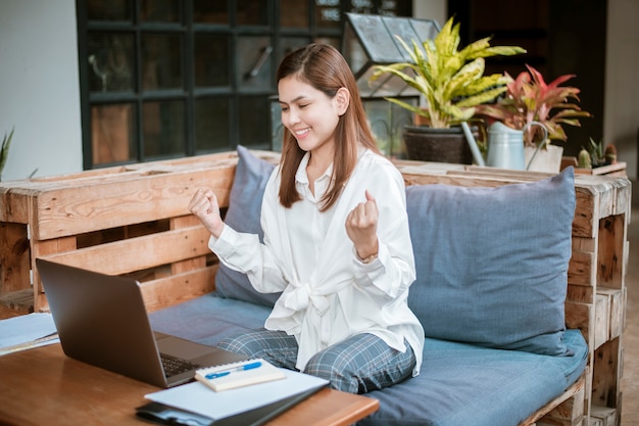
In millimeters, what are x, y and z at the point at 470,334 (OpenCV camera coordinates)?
(392, 316, 2318)

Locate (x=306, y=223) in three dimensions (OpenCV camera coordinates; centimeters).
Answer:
(-3, 2, 214)

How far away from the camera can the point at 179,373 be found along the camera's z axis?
62.7 inches

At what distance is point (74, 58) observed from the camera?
416cm

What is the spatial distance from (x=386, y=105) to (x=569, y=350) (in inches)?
52.1

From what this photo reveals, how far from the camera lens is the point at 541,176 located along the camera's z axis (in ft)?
8.31

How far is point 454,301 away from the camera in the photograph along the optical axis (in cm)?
233

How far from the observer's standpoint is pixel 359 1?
577cm

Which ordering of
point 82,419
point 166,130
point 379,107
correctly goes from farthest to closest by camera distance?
point 166,130, point 379,107, point 82,419

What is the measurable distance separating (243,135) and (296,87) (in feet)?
10.0

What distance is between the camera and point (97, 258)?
2.50 meters

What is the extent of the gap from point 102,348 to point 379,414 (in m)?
0.62

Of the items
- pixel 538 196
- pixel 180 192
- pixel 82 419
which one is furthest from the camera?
pixel 180 192

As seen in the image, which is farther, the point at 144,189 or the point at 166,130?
the point at 166,130

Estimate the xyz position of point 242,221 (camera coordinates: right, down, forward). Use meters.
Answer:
(-0.24, 0.03, 2.76)

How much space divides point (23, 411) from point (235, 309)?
51.2 inches

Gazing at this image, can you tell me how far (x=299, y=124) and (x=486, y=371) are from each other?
2.40 ft

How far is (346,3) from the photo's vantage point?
222 inches

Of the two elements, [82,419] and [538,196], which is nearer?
[82,419]

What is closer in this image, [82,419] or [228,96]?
[82,419]

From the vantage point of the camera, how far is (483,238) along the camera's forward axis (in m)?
2.32

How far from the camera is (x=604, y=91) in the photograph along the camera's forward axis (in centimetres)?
766

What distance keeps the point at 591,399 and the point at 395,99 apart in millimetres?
1181
